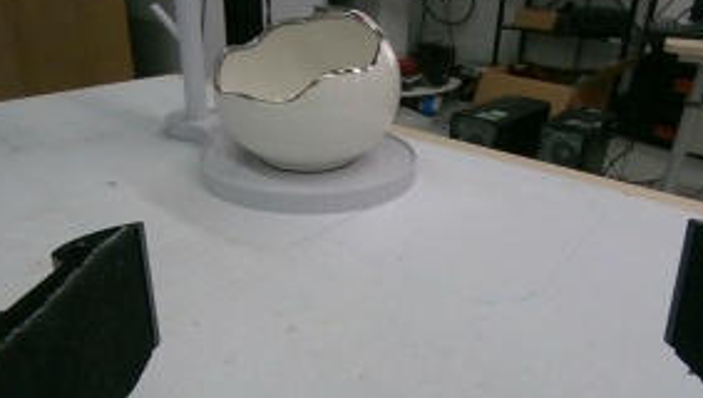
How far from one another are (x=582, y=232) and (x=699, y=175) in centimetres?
216.1

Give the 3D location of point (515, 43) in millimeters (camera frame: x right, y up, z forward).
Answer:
(1004, 948, 3339)

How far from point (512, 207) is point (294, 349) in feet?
0.668

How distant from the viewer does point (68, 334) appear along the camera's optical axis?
0.064 meters

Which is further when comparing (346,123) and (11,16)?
(11,16)

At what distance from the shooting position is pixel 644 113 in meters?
2.533

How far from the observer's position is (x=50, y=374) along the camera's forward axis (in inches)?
2.35

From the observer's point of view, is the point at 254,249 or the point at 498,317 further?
the point at 254,249

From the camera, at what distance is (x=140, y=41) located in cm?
242.9

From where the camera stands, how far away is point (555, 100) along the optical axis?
250.2 centimetres

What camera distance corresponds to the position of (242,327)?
247 millimetres

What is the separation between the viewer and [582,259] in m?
0.311

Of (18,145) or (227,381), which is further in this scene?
(18,145)

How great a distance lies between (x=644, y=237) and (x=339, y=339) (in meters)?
0.215

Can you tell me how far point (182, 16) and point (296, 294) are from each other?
1.018 feet

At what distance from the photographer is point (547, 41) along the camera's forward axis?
3167 millimetres

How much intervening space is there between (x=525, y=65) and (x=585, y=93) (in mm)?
447

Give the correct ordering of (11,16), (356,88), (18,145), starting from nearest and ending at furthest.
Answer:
(356,88)
(18,145)
(11,16)

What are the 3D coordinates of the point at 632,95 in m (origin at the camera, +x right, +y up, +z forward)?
(1.319, 0.483, 2.545)

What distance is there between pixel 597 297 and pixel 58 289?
0.887ft

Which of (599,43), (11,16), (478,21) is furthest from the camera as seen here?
(478,21)

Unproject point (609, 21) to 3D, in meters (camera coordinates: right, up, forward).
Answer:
(1.275, 0.875, 2.686)

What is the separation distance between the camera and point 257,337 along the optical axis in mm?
241
